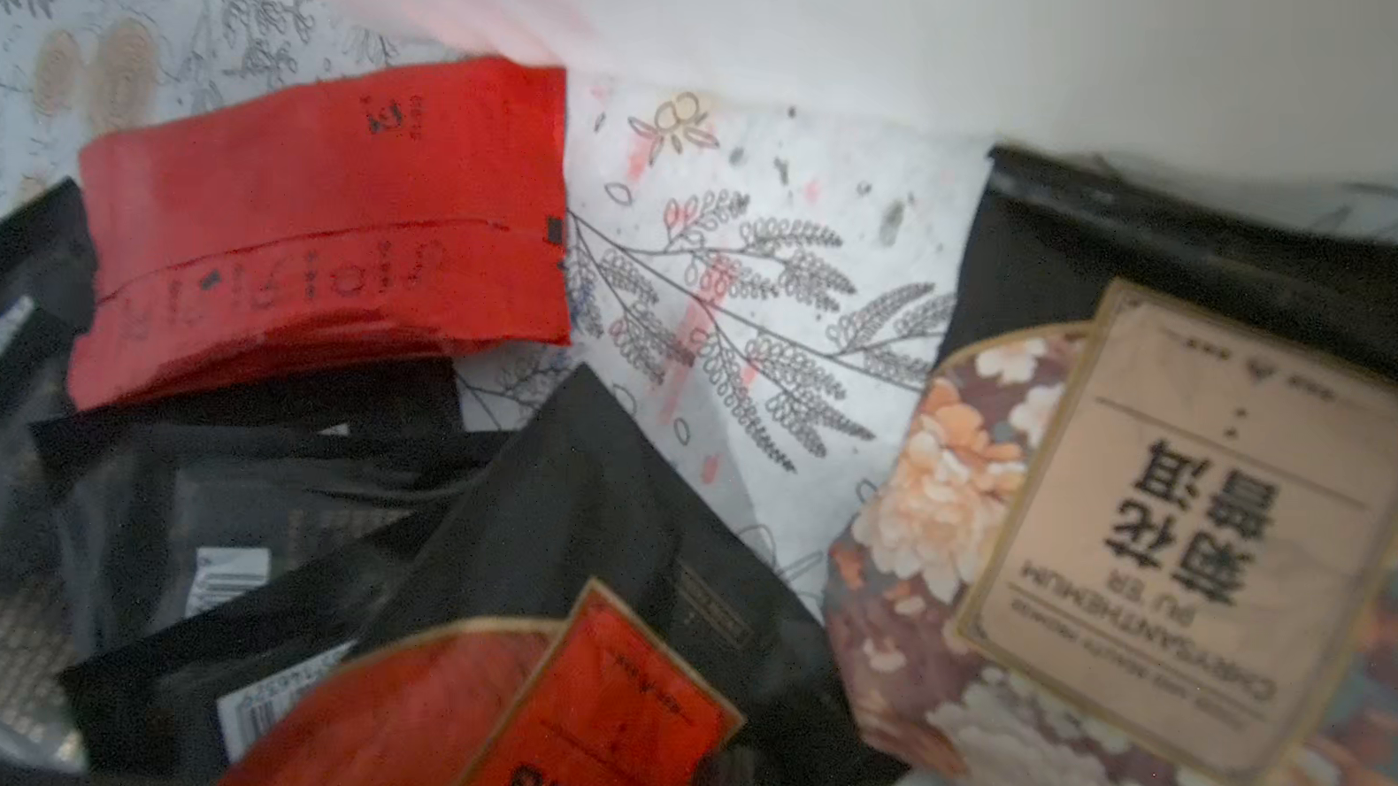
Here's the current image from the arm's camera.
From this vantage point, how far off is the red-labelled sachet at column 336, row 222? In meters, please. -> I'd estimate 0.105 m.
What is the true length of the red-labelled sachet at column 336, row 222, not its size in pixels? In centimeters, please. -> around 9.6 cm
